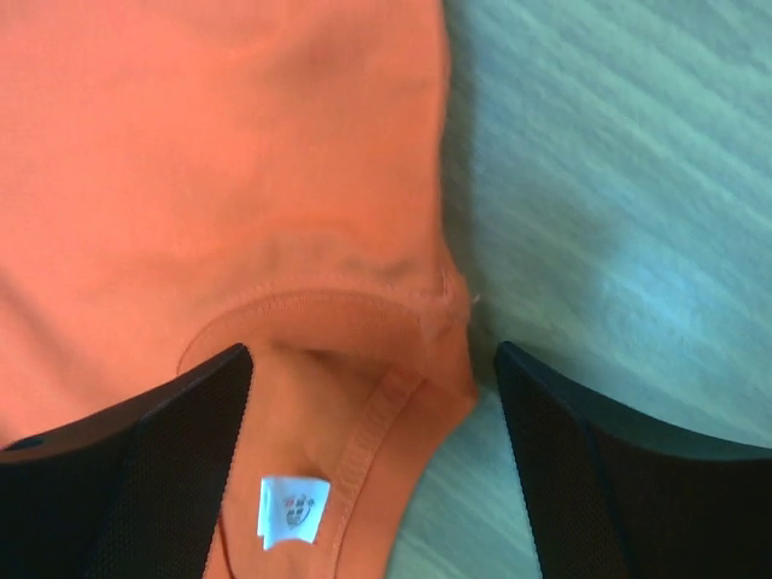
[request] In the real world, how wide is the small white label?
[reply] The true width of the small white label is 2.4 cm.
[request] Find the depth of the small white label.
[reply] The distance between the lens and the small white label is 17.5 cm.
